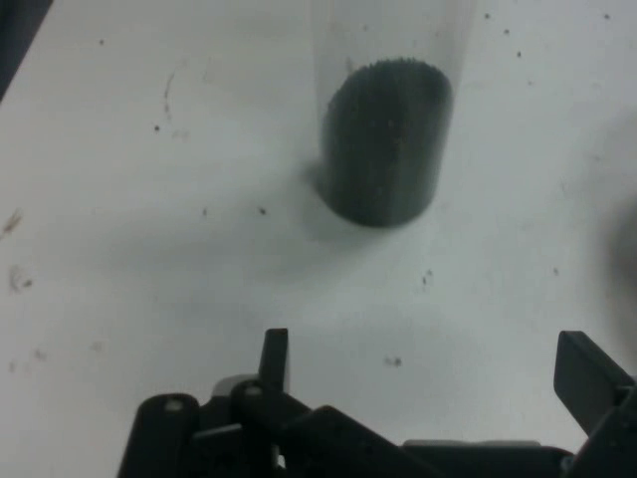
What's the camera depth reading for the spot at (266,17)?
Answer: around 423 mm
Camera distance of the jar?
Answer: around 274 mm
